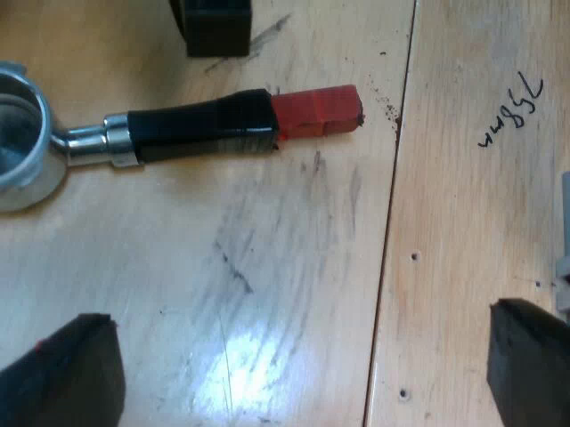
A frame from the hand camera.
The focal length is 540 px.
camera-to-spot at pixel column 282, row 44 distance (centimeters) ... 32.1
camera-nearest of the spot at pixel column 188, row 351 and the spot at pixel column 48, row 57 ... spot at pixel column 188, row 351
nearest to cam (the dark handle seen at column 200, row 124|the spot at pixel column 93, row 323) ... spot at pixel column 93, row 323
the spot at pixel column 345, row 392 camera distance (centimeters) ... 25.6
